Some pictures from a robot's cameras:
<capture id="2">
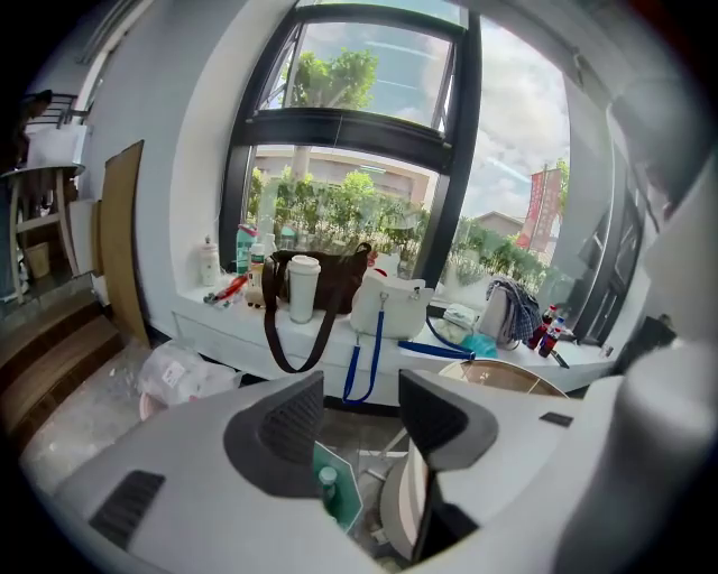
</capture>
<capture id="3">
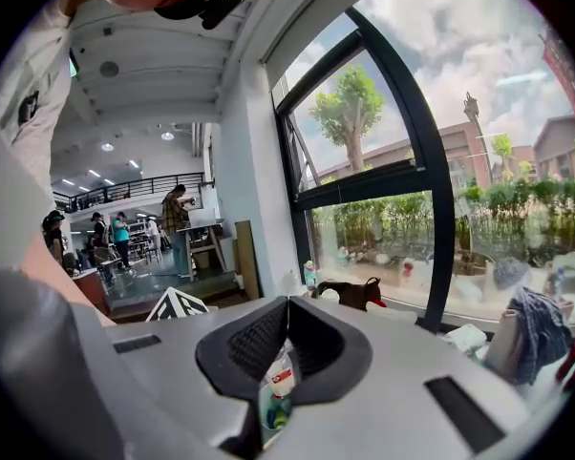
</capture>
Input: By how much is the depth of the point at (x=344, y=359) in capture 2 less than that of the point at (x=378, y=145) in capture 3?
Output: 8.1 centimetres
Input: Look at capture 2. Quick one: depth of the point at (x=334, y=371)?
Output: Roughly 51.1 centimetres
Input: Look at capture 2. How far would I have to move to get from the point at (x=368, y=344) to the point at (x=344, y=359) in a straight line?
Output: Roughly 8.5 centimetres
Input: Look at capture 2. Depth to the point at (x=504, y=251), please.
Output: Roughly 75.4 centimetres
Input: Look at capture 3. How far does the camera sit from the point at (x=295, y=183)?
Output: Roughly 105.9 centimetres
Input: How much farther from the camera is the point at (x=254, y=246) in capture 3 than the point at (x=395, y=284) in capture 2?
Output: 77.8 centimetres
